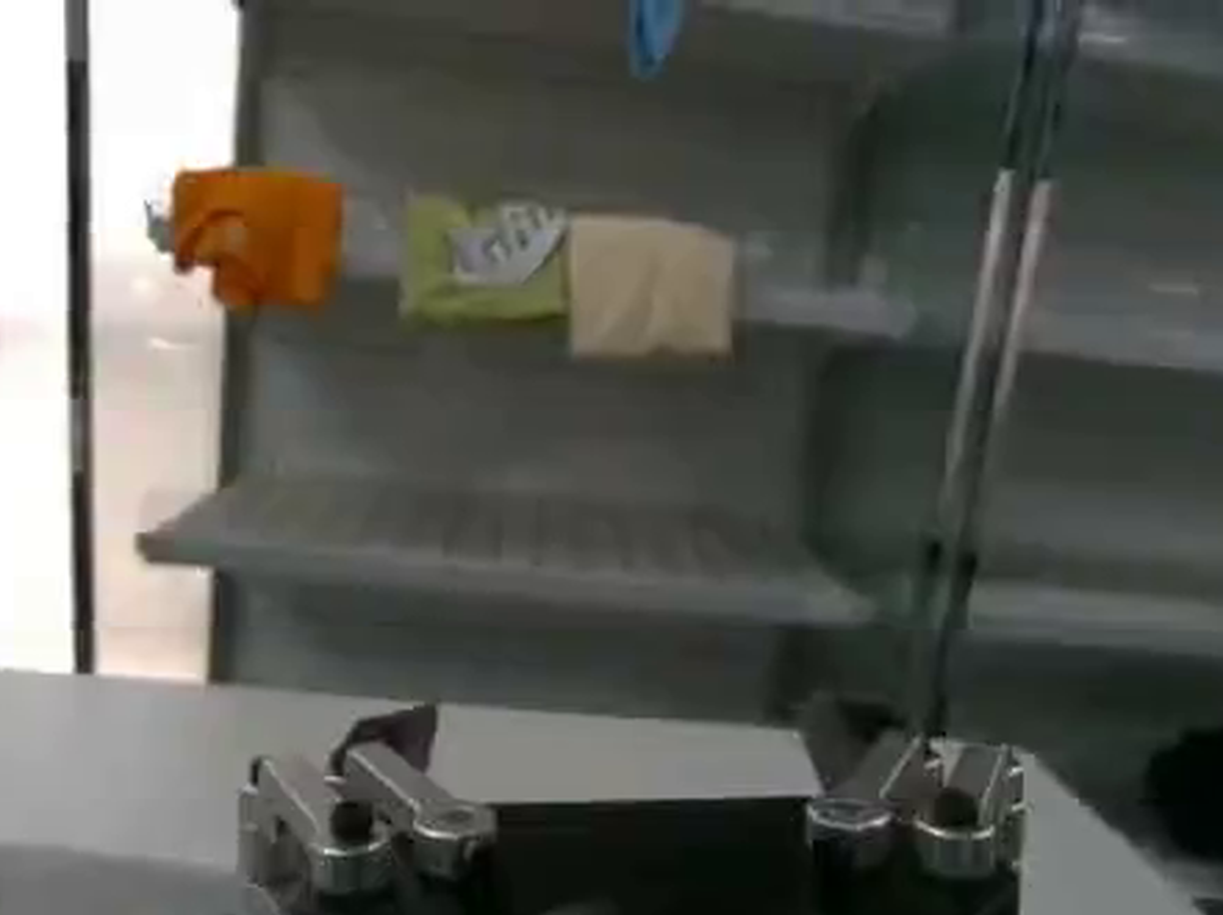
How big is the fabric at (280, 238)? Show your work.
True size ≈ 18.5 cm
Edge pixels: (173, 238), (339, 238)
Size in the image = 339 - 173 = 166 px
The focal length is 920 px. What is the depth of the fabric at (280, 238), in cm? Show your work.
Depth = focal length * true size / size in the image = 920 * 18.5 / 166 = 102.5 cm
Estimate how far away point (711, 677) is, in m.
1.536
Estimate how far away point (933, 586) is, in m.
1.051
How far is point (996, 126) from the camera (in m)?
0.953
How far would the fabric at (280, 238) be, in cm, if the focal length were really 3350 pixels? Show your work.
Depth = focal length * true size / size in the image = 3350 * 18.5 / 166 = 373.3 cm
